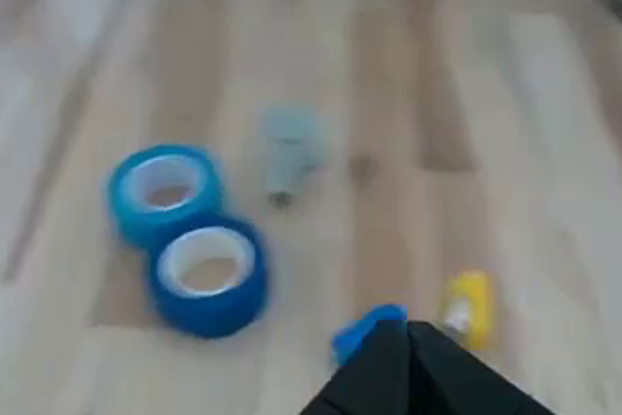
To fit around the dark blue tape roll at [208, 315], the fingers should spread 2.3 inches.
